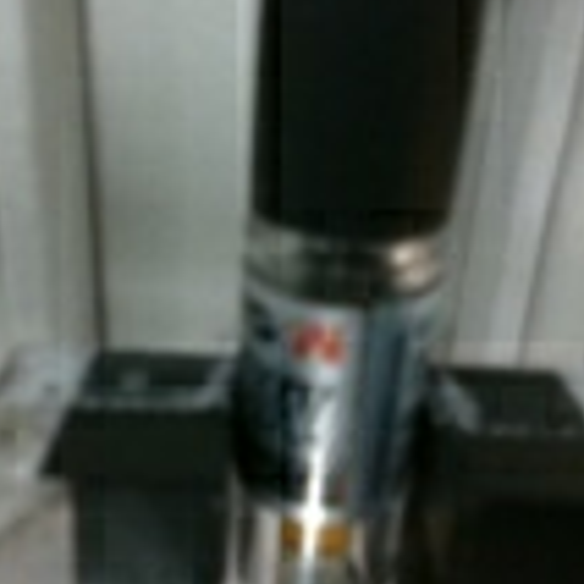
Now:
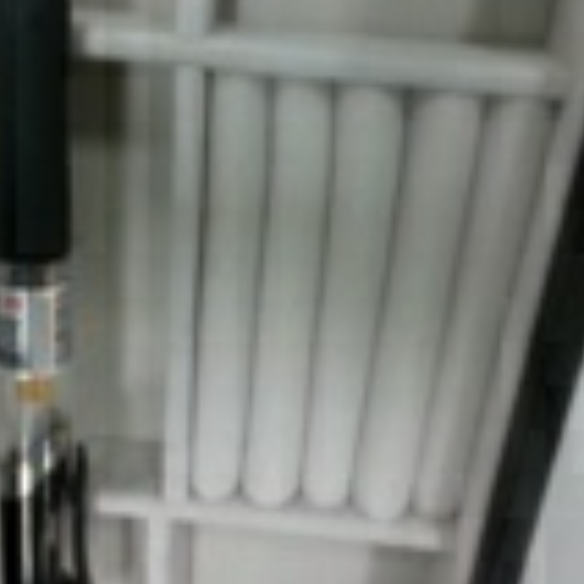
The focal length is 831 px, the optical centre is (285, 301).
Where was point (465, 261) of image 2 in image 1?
out of view
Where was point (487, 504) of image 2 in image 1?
out of view
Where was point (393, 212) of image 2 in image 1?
out of view
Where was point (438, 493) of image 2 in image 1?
out of view
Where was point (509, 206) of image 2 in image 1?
out of view
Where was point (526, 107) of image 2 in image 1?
out of view
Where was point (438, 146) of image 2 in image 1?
out of view
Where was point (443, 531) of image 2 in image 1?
out of view
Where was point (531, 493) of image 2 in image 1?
out of view
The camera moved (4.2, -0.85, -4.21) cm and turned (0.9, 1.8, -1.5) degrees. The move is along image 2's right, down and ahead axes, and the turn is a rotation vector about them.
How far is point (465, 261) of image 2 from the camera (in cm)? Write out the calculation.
Match in image 1: out of view, so can't triangulate
Depth ≈ 13.2 cm
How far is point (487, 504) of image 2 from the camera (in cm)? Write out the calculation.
Match in image 1: out of view, so can't triangulate
Depth ≈ 14.1 cm
